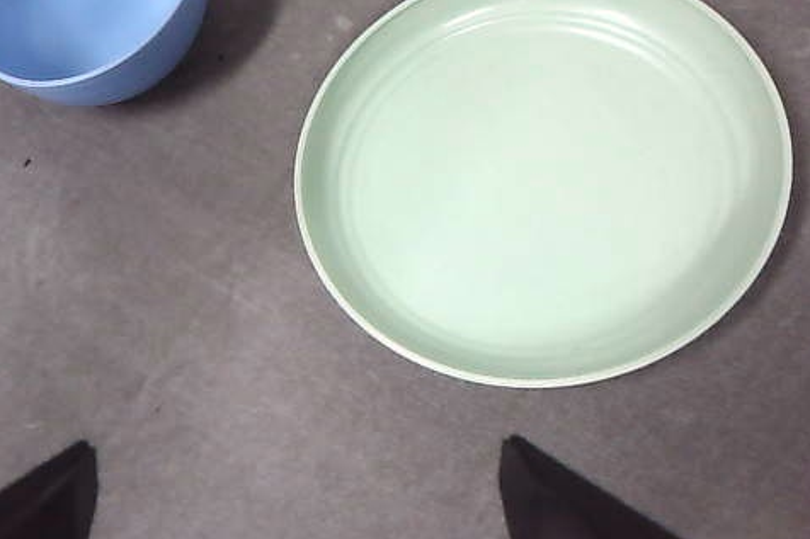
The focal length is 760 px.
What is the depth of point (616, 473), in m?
0.300
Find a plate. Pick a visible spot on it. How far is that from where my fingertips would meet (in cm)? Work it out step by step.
Where the fingertips would meet: pixel (303, 463), depth ≈ 12.3 cm
Plate: pixel (543, 162), depth ≈ 35.0 cm
Forward = object depth - fingertip depth = 35.0 - 12.3 = 22.7 cm
Right of the fingertips ≈ 11.1 cm
Down from the fingertips ≈ -8.3 cm
Distance = √(forward² + right² + down²) = √(22.7² + 11.1² + (-8.3)²) = 26.6 cm
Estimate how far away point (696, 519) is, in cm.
28.8
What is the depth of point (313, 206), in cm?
35.4
